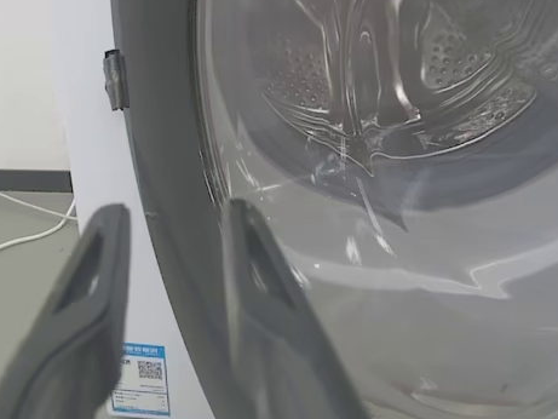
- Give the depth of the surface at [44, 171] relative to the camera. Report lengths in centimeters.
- 117.6 centimeters
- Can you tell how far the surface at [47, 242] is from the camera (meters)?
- 1.041 meters
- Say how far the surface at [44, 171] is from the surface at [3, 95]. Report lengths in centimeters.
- 17.6 centimeters
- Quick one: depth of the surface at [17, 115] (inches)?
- 43.8 inches
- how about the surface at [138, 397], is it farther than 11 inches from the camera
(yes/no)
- yes
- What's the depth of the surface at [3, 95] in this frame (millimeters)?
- 1089 millimeters
